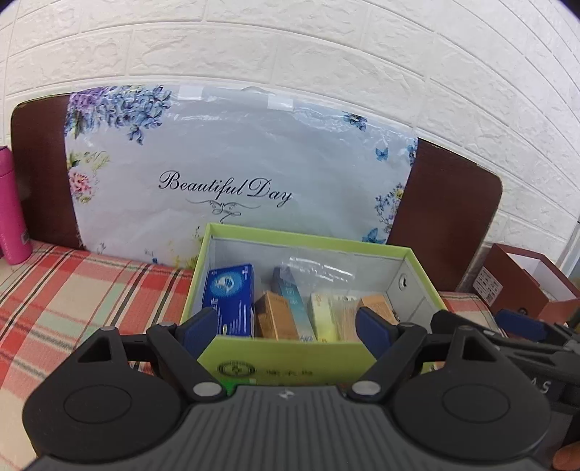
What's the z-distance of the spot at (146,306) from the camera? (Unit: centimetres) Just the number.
29.9
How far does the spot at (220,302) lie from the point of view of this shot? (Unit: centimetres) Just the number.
28.1
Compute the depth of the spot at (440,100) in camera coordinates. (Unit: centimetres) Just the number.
29.6
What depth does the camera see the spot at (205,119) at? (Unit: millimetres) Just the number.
280
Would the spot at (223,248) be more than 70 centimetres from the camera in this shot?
nope
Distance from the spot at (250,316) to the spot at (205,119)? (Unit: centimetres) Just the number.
22.6
